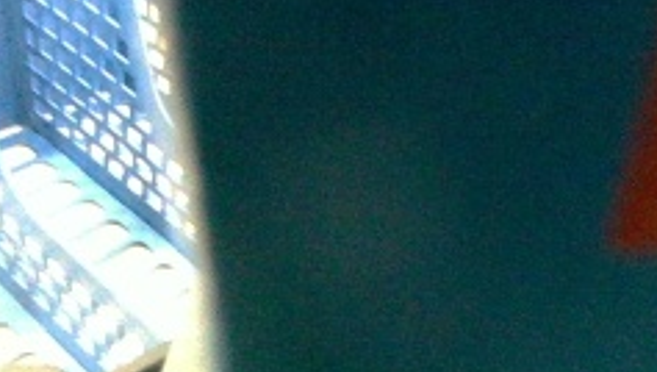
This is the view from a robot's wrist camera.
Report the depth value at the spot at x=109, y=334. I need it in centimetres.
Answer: About 28.9 centimetres from the camera.
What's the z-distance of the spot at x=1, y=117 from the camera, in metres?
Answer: Estimated at 0.424 metres.
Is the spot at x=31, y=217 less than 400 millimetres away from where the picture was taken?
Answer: Yes.
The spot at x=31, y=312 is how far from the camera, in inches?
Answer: Roughly 13.0 inches from the viewpoint.
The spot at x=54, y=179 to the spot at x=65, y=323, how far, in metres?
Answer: The distance is about 0.131 metres.
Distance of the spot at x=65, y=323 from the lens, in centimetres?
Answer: Roughly 31.0 centimetres from the viewpoint.
